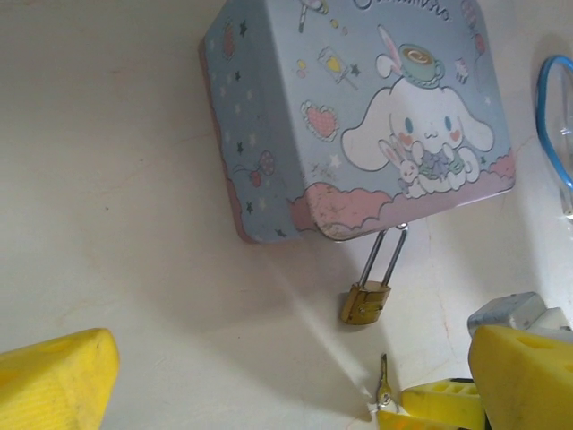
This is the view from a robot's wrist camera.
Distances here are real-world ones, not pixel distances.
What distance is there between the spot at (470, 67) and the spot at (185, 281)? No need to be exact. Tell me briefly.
About 21 cm apart.
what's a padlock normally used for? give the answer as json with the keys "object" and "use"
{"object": "padlock", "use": "locking things shut to keep them secure"}
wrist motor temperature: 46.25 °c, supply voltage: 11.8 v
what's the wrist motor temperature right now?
46.25 °c
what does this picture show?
a pastel tin with a white cartoon character on it sits on a pale surface with a brass padlock hanging at its edge, and yellow gripper fingers show at the bottom.
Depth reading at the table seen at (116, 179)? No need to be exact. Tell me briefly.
Maybe 17 cm.
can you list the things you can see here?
cartoon tin, padlock, key, yellow gripper parts, blue cable
